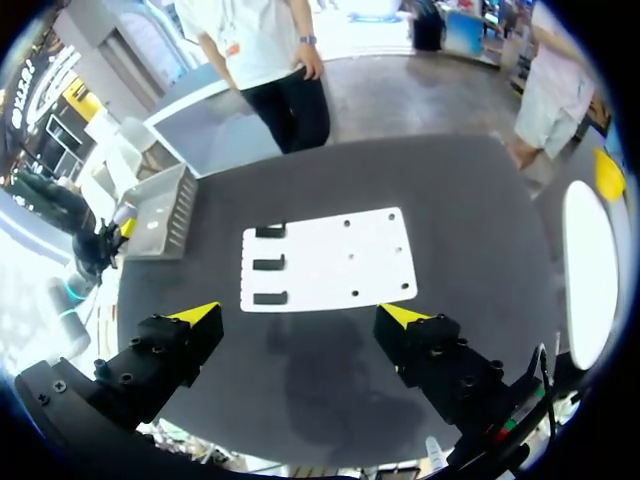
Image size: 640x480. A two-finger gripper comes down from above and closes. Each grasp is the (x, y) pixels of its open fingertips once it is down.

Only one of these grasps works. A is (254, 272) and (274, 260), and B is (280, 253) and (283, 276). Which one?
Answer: B

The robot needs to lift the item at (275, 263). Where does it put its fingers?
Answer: [[272, 255], [273, 278]]

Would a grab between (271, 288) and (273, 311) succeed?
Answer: Yes

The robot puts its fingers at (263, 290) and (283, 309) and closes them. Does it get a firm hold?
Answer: No

